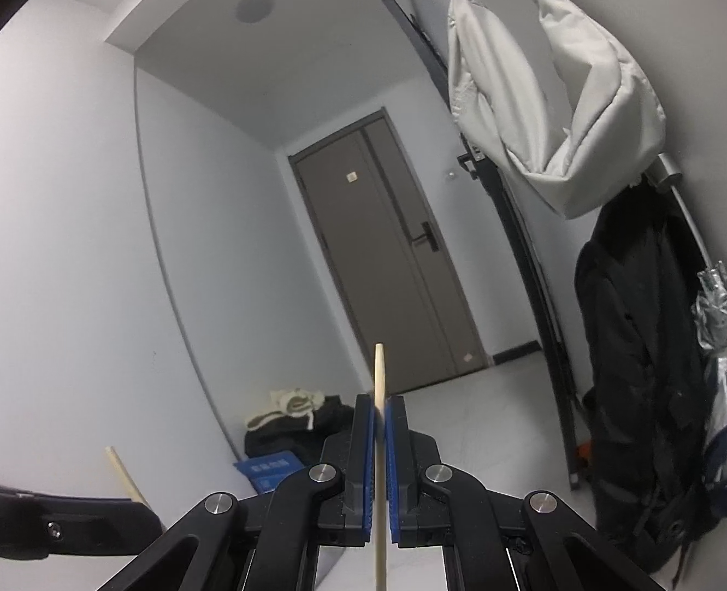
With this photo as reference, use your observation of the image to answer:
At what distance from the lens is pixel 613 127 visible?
180mm

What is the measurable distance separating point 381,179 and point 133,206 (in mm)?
1690

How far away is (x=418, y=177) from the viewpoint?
2245mm

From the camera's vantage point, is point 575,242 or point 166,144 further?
point 166,144

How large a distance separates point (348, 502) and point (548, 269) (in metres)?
0.973

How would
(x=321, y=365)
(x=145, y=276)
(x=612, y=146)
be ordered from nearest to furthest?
1. (x=612, y=146)
2. (x=145, y=276)
3. (x=321, y=365)

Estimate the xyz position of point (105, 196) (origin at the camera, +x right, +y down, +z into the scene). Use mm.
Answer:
(-986, -394, 965)

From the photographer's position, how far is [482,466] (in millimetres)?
1120

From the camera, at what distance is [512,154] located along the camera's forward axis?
257 mm

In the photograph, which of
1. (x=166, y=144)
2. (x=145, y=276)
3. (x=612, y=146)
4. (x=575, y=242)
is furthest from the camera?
(x=166, y=144)

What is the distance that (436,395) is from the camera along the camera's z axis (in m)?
2.125

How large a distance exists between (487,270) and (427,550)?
1801 millimetres

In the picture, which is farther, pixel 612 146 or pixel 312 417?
pixel 312 417

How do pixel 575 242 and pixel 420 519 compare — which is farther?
pixel 575 242

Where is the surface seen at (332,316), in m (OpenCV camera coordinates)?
(-0.226, 0.154, 2.482)

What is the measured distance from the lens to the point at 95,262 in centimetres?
87.4

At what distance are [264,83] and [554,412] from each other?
3018 mm

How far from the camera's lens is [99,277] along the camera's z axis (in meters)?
0.874

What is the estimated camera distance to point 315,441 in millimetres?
1110

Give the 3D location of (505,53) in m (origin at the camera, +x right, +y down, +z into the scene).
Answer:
(0.142, -0.257, 0.261)

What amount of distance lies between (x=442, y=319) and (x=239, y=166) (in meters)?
1.726

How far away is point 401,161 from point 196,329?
1764 mm

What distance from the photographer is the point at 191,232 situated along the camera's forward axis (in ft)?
4.591
